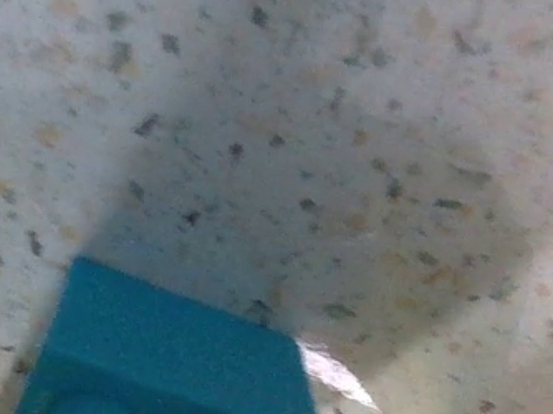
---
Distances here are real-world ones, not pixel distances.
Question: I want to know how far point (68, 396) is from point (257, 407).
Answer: 2 cm.

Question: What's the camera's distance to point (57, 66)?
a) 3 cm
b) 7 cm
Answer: b) 7 cm

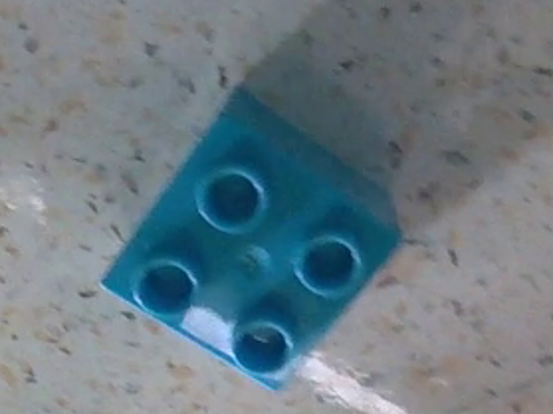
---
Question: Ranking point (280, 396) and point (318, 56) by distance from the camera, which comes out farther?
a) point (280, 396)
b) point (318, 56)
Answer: a) point (280, 396)

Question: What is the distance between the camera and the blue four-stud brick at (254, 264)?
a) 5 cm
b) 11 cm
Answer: b) 11 cm

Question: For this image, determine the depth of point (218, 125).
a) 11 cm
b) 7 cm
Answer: a) 11 cm

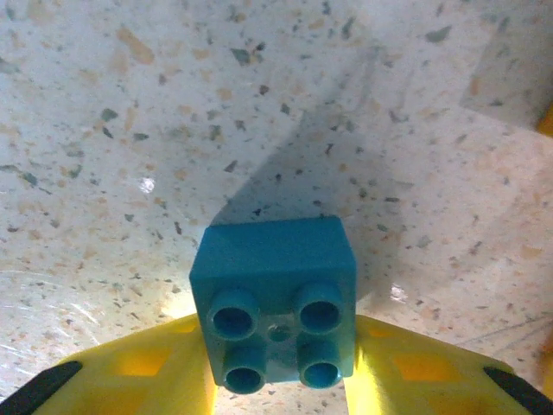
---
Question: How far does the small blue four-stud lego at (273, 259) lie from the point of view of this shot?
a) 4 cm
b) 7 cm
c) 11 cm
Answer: b) 7 cm

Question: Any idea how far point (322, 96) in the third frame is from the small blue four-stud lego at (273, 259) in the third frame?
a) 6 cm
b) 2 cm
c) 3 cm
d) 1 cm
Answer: c) 3 cm

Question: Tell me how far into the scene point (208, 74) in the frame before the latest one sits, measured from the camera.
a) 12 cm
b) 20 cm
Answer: a) 12 cm

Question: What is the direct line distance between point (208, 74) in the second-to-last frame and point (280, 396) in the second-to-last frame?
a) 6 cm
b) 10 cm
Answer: a) 6 cm

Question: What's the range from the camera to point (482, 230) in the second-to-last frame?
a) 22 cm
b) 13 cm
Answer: b) 13 cm

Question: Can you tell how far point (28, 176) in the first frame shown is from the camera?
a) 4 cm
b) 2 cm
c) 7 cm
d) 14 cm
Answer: c) 7 cm

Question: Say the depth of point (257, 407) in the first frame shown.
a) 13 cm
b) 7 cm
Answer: b) 7 cm

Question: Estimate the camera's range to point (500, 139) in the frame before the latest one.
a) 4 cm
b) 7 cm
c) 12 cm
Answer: c) 12 cm

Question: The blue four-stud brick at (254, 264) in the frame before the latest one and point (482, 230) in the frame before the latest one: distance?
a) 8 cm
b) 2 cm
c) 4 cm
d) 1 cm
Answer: c) 4 cm

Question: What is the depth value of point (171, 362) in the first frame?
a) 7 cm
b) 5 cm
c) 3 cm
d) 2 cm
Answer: a) 7 cm

